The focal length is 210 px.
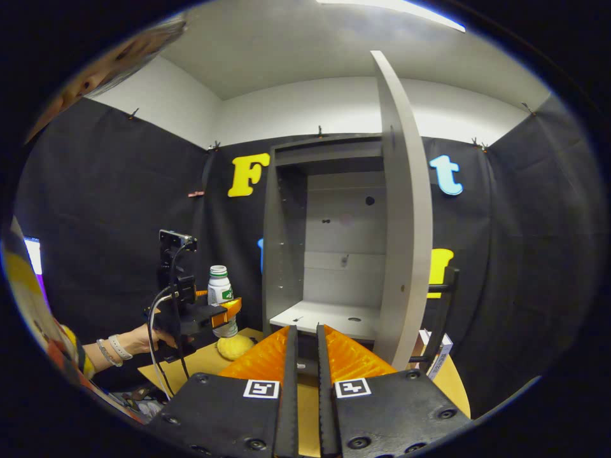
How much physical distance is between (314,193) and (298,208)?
0.12 meters

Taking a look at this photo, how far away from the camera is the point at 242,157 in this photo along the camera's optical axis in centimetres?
113.8

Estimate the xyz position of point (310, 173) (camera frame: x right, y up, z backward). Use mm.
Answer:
(19, 251, -791)

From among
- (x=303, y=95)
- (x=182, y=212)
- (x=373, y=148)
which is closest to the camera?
(x=373, y=148)

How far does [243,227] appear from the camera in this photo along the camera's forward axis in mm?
1035

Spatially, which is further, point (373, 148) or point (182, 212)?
point (182, 212)

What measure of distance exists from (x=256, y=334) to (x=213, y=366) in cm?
33.4

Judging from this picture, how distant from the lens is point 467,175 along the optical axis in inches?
30.45

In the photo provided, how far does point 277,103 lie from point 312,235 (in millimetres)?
1318

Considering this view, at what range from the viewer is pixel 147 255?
793 mm

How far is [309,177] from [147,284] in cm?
98.1

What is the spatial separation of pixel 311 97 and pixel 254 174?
2.875 ft

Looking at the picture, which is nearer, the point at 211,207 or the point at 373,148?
the point at 373,148

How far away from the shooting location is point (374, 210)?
70.9 centimetres

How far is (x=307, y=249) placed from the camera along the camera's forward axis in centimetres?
77.6

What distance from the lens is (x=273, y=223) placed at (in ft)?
1.91

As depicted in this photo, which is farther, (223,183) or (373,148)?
(223,183)

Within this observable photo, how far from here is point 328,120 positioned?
117.2 centimetres

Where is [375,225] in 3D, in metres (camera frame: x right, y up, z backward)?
(0.252, 0.015, -0.699)

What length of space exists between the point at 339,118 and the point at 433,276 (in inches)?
46.86

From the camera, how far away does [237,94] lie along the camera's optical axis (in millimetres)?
1471

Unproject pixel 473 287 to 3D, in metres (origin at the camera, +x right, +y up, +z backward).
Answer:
(0.823, -0.315, -0.705)

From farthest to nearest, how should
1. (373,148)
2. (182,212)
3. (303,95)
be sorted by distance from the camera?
(303,95)
(182,212)
(373,148)
